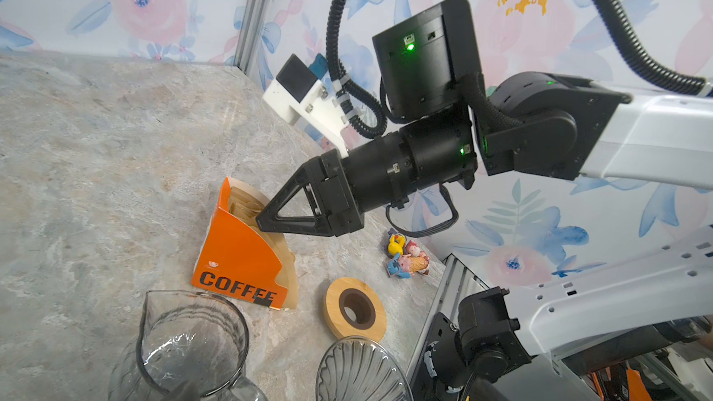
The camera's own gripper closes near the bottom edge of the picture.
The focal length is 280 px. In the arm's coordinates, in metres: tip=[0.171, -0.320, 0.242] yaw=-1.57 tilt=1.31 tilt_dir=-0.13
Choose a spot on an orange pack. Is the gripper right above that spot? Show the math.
Orange pack: pixel (245, 263)
Going straight down, the gripper lands: below the image
Offset right in the image ≈ -0.027 m
Offset up in the image ≈ 0.174 m
Image right, in the arm's axes = (cos(yaw), sin(yaw)) = (cos(-1.57), sin(-1.57)) = (0.001, -1.000)
Image up, in the arm's axes = (-sin(yaw), cos(yaw)) = (1.000, 0.001)
Move = offset right × image right + offset up × image up = -0.027 × (0.001, -1.000) + 0.174 × (1.000, 0.001) = (0.174, 0.027) m
Target = tip + move = (0.171, -0.320) + (0.174, 0.027) = (0.345, -0.293) m
Distance to move = √(0.174² + 0.027²) = 0.176 m
Lined up (within 0.02 m)? 0.176 ≥ 0.02, so no
